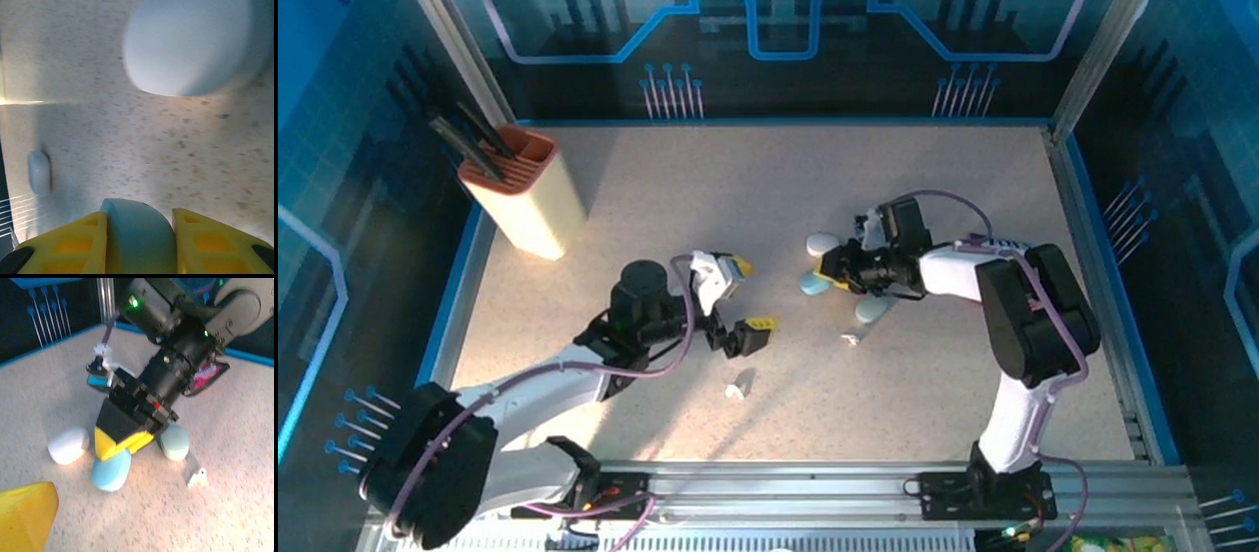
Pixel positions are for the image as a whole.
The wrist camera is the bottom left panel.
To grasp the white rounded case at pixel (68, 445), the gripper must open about 2.3 inches.
